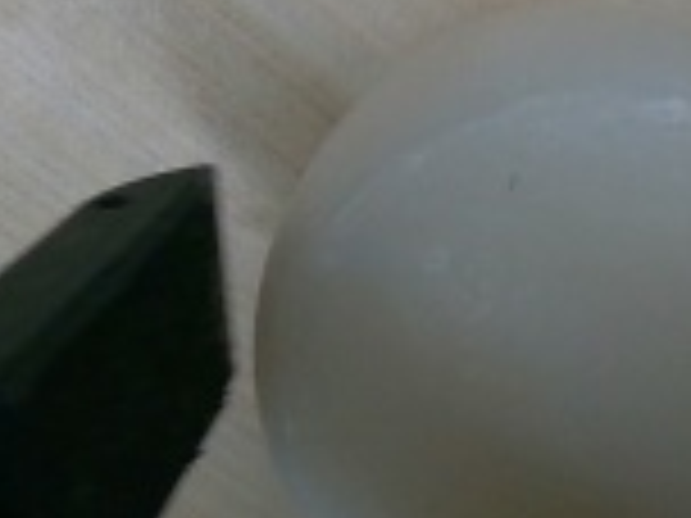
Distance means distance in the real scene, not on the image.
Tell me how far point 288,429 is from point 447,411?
0.046 ft

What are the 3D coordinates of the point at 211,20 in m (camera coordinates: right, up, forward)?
(-0.015, 0.027, 0.115)

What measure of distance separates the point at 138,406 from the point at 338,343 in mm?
16

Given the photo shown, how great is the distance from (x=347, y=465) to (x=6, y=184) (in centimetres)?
6.1

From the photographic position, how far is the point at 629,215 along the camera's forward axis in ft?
0.245

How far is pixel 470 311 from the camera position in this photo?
80 mm

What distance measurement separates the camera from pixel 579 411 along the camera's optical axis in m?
0.081

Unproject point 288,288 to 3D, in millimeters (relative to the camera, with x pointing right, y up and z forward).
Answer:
(-4, -2, 85)

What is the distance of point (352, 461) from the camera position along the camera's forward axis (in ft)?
0.288

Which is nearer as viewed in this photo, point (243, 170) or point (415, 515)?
point (415, 515)

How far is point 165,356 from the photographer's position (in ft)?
0.282

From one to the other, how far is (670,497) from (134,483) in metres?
0.043

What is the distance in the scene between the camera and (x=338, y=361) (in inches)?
3.34

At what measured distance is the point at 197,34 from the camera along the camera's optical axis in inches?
4.57

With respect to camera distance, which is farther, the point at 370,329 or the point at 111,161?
the point at 111,161

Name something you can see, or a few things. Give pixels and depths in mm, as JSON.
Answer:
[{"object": "whitish ball", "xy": [597, 338], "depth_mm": 79}]

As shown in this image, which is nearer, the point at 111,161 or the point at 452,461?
the point at 452,461

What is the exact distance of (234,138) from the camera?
0.395 ft
